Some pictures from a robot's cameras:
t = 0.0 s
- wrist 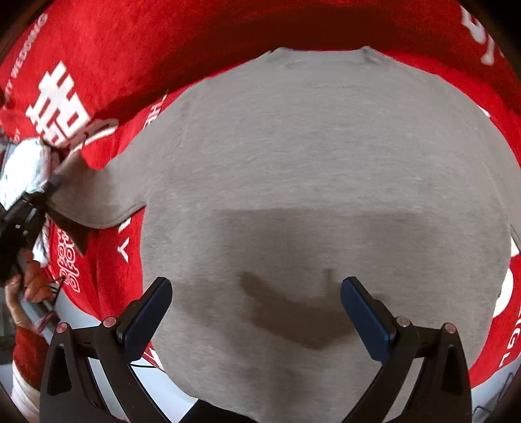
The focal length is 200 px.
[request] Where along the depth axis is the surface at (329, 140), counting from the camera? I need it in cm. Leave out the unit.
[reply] 15.7
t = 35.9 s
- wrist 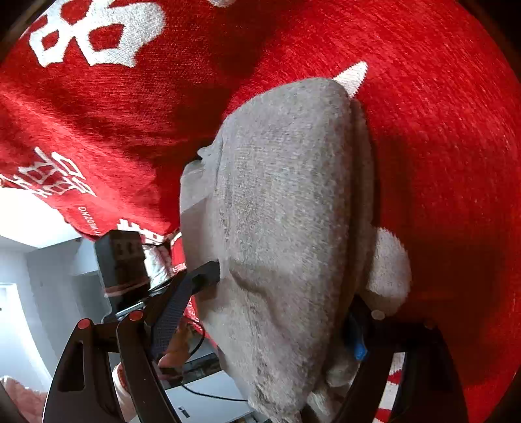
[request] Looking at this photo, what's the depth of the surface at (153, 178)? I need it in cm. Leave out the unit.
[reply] 27.9
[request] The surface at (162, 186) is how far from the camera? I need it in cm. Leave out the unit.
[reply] 32.6
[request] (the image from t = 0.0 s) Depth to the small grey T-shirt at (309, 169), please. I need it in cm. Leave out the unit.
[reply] 15.7
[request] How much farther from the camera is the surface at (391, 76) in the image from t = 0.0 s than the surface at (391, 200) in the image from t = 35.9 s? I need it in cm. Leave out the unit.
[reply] 6.7
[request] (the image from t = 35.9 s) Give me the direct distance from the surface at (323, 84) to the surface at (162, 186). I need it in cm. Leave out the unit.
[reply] 31.9
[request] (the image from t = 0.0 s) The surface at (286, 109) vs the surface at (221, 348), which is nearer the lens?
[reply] surface at (221, 348)
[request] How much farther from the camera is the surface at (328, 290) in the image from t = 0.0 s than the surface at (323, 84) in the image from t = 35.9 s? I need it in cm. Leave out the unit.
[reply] 5.3
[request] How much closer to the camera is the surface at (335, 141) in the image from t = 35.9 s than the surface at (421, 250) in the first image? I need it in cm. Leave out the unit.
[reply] 4.0
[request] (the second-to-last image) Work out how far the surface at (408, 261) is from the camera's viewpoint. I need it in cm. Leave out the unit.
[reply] 11.5
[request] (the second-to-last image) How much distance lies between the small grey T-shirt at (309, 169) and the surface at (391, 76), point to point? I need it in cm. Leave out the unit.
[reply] 16.8
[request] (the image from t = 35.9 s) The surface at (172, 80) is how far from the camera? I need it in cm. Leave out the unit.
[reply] 12.4
